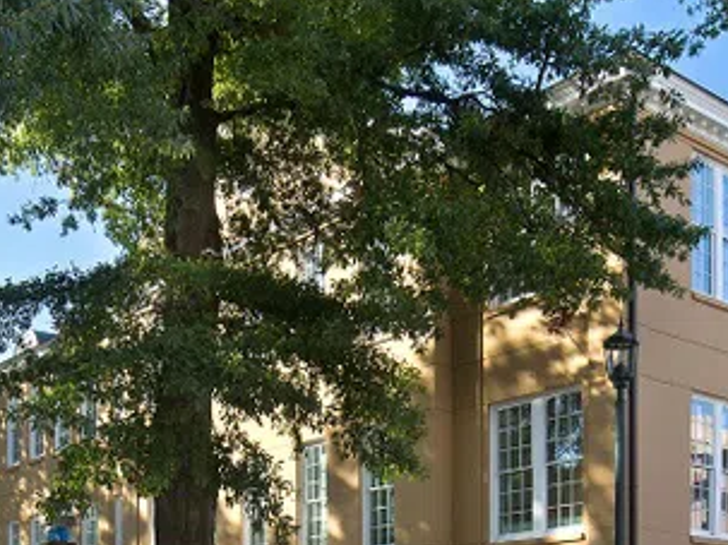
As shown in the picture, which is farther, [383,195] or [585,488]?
[585,488]

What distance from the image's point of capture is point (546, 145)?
649 inches

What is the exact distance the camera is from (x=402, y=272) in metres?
18.8

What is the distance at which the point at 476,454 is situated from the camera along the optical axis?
23301mm

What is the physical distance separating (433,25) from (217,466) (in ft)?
16.4

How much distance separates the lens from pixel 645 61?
16.0 meters

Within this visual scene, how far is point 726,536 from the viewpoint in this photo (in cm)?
2256

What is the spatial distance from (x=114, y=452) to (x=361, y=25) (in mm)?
4942

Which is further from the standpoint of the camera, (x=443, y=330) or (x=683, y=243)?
(x=443, y=330)

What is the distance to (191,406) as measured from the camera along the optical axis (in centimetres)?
1585

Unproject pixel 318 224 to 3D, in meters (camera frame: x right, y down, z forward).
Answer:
(-0.56, -0.57, 18.91)

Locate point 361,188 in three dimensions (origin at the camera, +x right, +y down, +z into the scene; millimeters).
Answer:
(-34, -917, 17357)

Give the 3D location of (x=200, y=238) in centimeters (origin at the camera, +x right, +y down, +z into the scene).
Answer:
(-178, -36, 1706)

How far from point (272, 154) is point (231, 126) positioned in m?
0.74

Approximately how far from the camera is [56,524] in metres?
19.1

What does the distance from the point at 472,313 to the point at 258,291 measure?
7.84 m

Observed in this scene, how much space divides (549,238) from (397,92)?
90.8 inches

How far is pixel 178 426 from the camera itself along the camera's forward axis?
1576cm

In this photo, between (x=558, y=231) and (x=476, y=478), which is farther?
(x=476, y=478)

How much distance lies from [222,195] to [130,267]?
4574 mm

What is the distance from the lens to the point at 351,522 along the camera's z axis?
25.0 metres
